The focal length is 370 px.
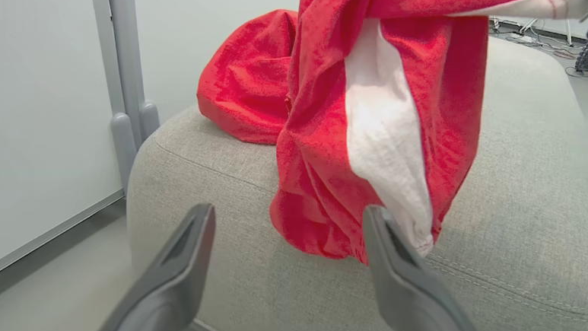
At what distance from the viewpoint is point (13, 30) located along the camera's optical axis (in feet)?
1.589

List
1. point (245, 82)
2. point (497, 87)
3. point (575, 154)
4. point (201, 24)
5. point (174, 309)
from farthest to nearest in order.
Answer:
1. point (201, 24)
2. point (497, 87)
3. point (575, 154)
4. point (245, 82)
5. point (174, 309)

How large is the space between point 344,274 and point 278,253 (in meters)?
0.065

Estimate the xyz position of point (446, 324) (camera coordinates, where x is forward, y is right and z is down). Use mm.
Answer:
(66, 28, 29)

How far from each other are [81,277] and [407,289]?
706 mm

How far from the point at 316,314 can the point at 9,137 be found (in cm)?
50.5

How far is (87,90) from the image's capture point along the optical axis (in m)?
0.614

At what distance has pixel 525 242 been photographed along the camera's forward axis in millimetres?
313

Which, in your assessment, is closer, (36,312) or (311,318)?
(311,318)

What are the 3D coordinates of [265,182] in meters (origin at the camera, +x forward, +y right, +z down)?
(0.368, -0.028, 0.017)

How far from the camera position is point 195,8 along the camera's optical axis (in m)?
0.786

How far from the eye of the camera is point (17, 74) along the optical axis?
1.656ft

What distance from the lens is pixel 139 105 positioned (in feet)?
2.360

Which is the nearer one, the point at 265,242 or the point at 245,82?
the point at 265,242

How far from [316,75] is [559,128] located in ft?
1.601

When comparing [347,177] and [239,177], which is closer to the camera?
[347,177]

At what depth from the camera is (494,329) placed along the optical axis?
0.287 metres

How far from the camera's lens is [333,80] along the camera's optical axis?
195mm

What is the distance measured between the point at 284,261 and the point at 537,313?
8.31 inches

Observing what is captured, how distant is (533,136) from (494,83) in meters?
0.210

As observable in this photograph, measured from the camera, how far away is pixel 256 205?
361mm

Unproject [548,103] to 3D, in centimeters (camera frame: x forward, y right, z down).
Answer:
(61.1, 41.3, -9.9)

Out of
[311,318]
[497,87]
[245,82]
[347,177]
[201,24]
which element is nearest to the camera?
[347,177]
